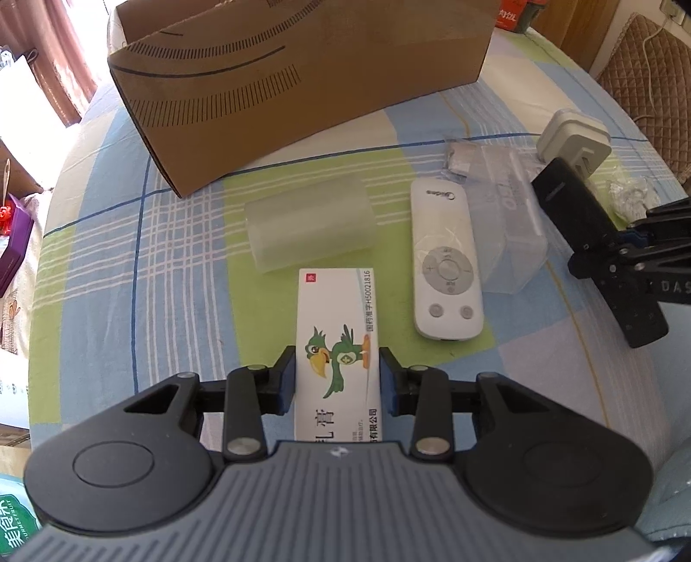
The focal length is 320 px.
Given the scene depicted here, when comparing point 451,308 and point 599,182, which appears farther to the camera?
point 599,182

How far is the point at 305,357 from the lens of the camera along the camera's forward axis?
13.8 centimetres

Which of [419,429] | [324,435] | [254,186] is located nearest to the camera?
[419,429]

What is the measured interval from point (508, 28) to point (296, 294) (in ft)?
1.97

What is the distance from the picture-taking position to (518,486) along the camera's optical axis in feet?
0.14

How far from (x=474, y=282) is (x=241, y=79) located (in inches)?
7.44

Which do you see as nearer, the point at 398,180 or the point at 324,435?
the point at 324,435

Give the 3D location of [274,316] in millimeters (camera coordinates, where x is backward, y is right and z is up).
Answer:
(-184, -37, -24)

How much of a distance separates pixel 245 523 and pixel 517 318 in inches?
7.58

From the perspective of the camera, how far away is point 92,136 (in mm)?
265

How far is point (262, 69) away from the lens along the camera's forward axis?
0.17m

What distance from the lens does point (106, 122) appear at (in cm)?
27.5

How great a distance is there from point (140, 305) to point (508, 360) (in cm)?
23.6

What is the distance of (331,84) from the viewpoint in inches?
8.30

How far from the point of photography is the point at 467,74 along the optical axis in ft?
0.92

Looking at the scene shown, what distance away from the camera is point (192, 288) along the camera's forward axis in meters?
0.19

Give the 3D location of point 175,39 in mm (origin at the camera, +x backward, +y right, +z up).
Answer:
(-119, -86, 125)

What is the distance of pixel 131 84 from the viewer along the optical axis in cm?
12.5

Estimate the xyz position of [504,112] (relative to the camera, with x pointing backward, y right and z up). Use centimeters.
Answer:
(-27.6, 17.5, 17.2)

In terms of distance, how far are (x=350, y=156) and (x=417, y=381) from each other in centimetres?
18.9

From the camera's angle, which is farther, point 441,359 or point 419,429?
point 441,359

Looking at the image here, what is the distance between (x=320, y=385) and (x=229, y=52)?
18.6 cm

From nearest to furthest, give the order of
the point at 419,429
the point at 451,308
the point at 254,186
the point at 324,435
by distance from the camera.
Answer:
the point at 419,429, the point at 324,435, the point at 451,308, the point at 254,186
